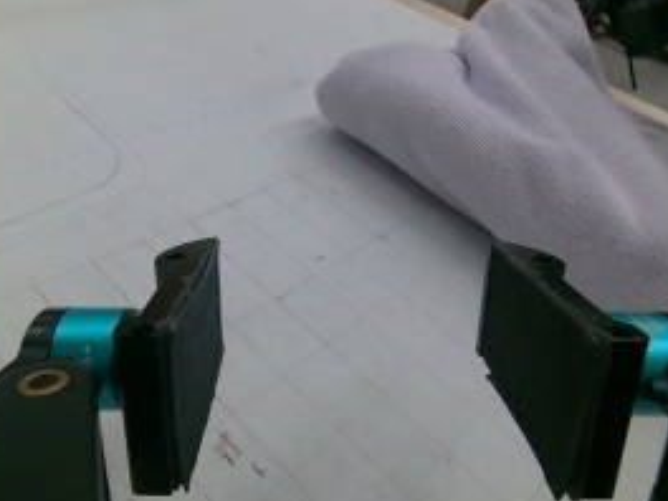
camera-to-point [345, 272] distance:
20.0 cm.
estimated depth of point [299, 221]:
21.6 cm.
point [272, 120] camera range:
27.2 cm.
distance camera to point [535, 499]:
14.9 cm.
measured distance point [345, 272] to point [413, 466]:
7.5 cm.
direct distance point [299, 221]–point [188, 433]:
14.3 cm.
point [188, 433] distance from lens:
7.8 cm.
